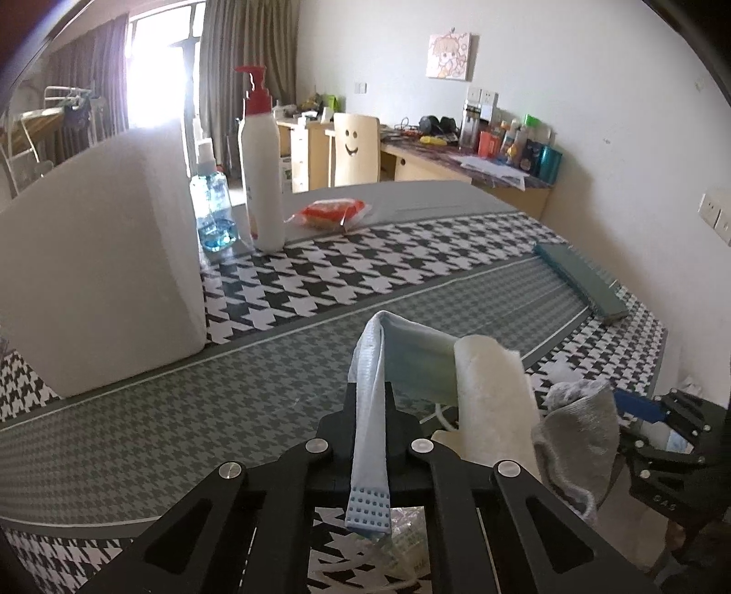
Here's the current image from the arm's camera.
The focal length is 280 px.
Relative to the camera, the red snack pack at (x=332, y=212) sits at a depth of 32 centimetres.
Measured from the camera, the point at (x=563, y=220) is 90 centimetres away.
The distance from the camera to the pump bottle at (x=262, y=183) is 23 centimetres.
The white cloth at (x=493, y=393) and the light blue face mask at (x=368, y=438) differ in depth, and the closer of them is the light blue face mask.
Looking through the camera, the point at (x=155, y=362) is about 16 centimetres away.
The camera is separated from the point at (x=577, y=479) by 12 centimetres.
